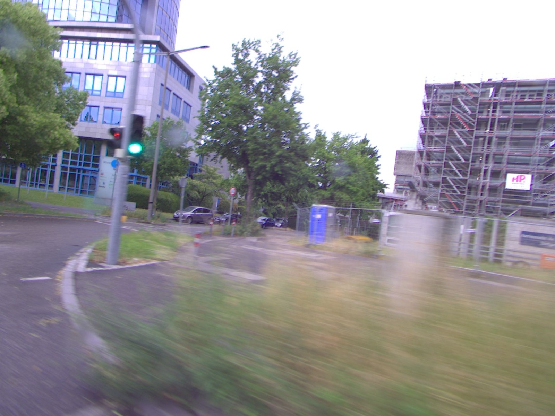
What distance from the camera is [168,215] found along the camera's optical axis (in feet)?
118

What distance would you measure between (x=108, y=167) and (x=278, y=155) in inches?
874

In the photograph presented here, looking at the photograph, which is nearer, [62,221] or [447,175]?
[62,221]

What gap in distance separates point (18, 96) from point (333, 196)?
2593 centimetres

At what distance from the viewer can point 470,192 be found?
163 feet

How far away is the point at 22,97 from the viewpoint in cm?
1509

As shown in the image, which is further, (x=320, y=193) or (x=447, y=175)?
(x=447, y=175)

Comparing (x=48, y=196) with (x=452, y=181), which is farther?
(x=452, y=181)

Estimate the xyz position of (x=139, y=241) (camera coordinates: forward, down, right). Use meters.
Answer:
(10.57, 1.01, -4.26)

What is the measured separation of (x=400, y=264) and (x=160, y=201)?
117 ft

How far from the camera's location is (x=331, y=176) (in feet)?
106

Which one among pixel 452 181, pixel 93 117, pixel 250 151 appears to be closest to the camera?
pixel 250 151

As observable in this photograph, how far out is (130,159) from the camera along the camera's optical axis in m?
7.31

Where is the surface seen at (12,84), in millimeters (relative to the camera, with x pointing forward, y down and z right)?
(13251, -4542, -10120)

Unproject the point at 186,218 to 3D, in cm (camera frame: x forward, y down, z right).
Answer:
(3109, 90, -830)

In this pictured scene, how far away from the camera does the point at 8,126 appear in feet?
50.2

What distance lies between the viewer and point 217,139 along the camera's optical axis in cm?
2183

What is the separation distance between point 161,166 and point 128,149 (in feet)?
70.3

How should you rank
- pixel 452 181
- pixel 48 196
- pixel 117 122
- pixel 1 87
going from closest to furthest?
1. pixel 1 87
2. pixel 48 196
3. pixel 117 122
4. pixel 452 181

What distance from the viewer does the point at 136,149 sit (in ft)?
24.0

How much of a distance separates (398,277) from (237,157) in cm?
2187

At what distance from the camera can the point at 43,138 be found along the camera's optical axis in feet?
49.6

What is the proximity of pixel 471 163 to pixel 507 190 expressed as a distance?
5887 millimetres
